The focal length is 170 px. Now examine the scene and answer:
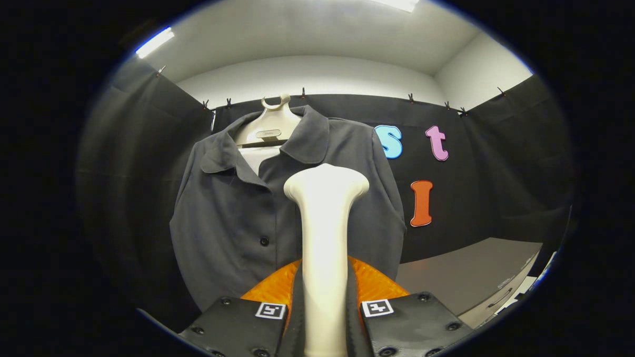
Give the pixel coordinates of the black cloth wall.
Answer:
(483,202)

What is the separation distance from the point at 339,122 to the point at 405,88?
1973 millimetres

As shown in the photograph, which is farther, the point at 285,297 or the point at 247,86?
the point at 247,86

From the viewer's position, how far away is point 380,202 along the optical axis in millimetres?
263

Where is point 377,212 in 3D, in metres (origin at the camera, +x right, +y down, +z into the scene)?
(0.096, 0.063, 0.261)

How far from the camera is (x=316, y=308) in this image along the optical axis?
0.245ft

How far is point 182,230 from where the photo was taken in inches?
9.75

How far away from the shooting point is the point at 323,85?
60.02 inches

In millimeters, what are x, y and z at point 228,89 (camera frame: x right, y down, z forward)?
(-1030, -1189, 1531)

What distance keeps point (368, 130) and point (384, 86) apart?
177.9 centimetres

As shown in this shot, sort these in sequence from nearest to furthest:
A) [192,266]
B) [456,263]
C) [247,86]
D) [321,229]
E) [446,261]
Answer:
[321,229] < [192,266] < [456,263] < [446,261] < [247,86]

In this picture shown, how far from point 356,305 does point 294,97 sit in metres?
1.33

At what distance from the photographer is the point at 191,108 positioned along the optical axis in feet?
2.73

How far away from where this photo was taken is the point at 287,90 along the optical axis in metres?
1.49

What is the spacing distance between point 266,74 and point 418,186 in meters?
2.00

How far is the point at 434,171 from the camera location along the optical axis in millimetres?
974

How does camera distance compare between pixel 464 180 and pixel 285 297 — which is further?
pixel 464 180

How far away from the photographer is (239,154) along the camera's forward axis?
0.29 metres
